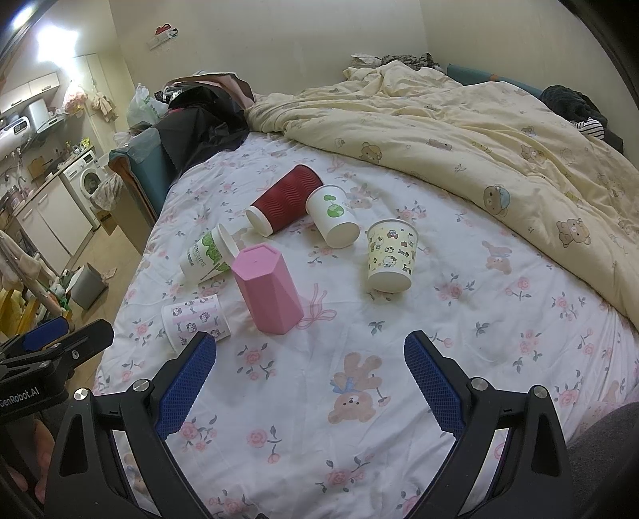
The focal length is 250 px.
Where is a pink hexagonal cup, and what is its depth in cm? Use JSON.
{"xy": [268, 290], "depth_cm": 23.9}
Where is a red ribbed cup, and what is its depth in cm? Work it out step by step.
Position in the image: (286, 204)
Endpoints: (272, 186), (299, 218)
Span in the image = sqrt((299 - 272)**2 + (218 - 186)**2) = 42 px
Real span ~ 7.3 cm
Depth = focal length * real span / span in the image = 250 * 7.3 / 42 = 43.5 cm
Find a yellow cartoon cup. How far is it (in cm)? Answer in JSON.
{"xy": [391, 256], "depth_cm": 26.9}
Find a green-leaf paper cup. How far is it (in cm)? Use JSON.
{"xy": [208, 256], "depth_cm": 32.9}
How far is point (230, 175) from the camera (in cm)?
60.1
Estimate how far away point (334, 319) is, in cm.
28.4
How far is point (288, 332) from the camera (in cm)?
28.6
